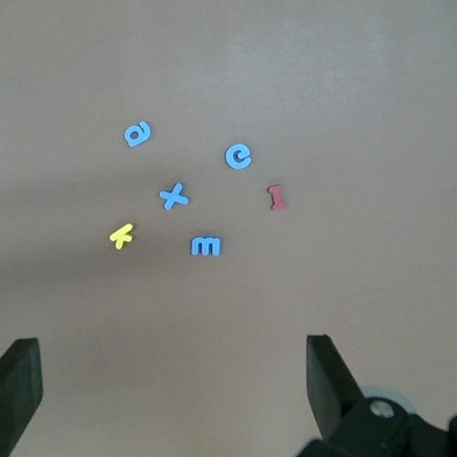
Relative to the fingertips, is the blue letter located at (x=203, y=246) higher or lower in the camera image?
The blue letter located at (x=203, y=246) is higher in the camera image.
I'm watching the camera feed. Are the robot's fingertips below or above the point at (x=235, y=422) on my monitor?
In the 2D image, the robot's fingertips are above the point at (x=235, y=422).
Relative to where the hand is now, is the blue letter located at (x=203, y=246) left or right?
Right, I think.
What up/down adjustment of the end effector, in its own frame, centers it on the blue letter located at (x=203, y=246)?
It's 7.9 cm down in the gripper's frame.
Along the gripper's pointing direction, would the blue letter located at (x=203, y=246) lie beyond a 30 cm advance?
yes
